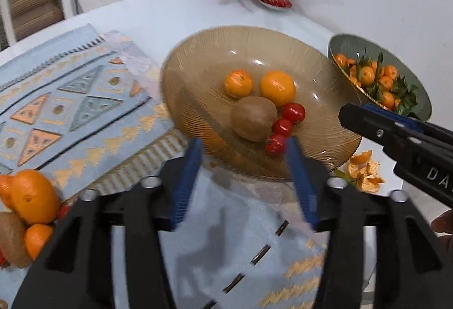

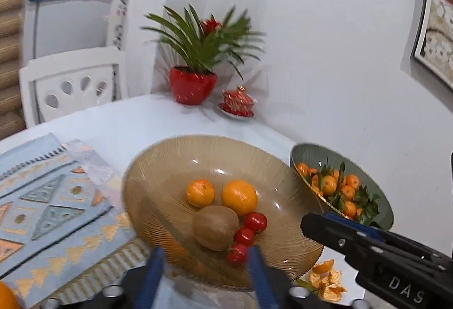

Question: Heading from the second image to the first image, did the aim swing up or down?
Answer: Down.

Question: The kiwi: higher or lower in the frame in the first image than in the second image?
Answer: Higher.

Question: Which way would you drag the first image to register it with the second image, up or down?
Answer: Down.

